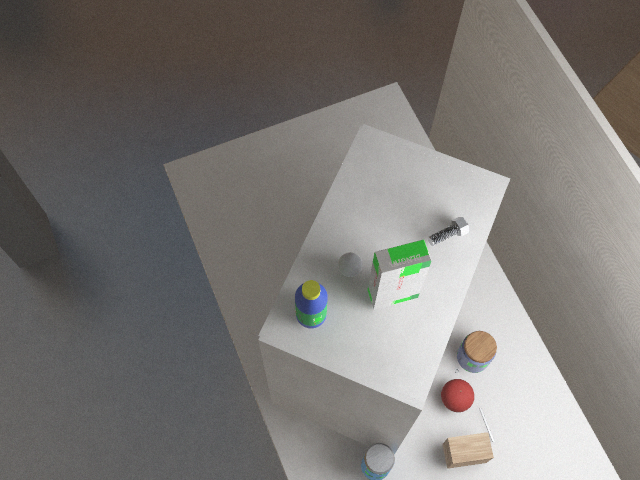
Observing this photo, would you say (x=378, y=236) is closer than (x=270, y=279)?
Yes

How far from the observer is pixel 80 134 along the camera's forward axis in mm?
3214

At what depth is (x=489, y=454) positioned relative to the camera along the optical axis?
1.694 metres

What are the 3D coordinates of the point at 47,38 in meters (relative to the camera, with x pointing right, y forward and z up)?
(-1.207, 3.415, 0.893)

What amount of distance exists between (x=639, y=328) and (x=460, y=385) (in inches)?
17.07

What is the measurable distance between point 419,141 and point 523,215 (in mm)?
356

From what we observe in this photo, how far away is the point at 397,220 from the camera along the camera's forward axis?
1.446 m

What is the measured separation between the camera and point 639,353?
1.817 metres

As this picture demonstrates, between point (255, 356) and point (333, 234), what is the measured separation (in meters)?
0.550

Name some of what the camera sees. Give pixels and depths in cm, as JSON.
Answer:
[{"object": "bolt", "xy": [448, 232], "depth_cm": 141.1}, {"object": "box", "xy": [398, 274], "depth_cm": 124.0}]

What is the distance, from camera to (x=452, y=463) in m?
1.692

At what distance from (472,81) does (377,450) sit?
1056mm

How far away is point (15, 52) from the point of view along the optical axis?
133.16 inches

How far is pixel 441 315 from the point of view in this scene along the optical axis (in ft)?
4.494

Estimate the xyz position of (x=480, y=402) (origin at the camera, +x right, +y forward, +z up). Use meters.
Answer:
(0.379, 1.822, -0.384)

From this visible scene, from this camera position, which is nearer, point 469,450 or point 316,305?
point 316,305

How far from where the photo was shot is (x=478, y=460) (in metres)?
1.698

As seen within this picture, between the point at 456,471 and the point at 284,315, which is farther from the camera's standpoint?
the point at 456,471
